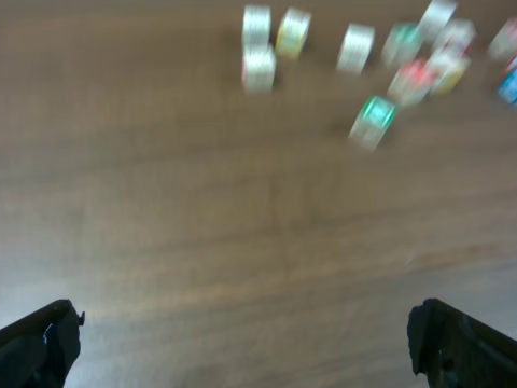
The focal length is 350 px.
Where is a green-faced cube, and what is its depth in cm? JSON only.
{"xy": [376, 114], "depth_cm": 34.8}
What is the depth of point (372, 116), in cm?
34.7
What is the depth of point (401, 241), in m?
0.309
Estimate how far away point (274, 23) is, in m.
0.473
